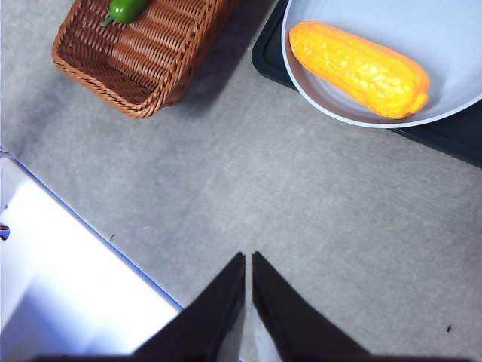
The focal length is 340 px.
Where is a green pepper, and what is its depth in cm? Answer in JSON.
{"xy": [124, 11], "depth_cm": 41.9}
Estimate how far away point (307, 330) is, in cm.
7.2
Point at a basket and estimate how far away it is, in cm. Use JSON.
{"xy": [141, 63], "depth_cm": 42.8}
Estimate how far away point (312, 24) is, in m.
0.308
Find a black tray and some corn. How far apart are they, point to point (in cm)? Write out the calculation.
Black tray: pixel (456, 135), depth: about 27.7 cm
Corn: pixel (382, 78), depth: about 26.1 cm
Offset across the image: about 7.8 cm
Depth offset = 27.7 - 26.1 = 1.6 cm
Distance = sqrt(offset across the image^2 + depth offset^2) = sqrt(7.8^2 + 1.6^2) = 8.0 cm
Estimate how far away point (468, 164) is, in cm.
27.3
